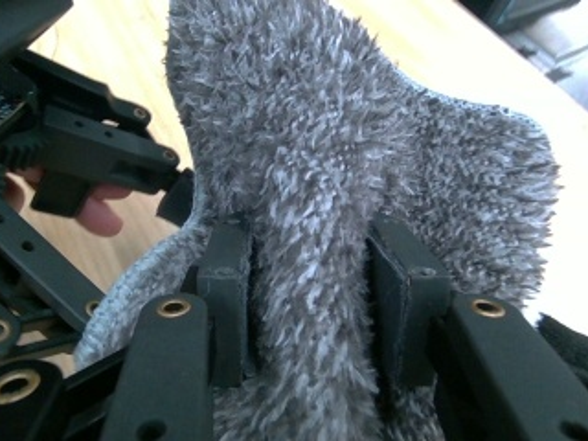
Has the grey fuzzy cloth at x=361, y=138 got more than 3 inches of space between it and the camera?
Yes
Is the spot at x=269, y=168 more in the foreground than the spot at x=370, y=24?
Yes
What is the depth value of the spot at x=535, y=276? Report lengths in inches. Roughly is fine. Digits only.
4
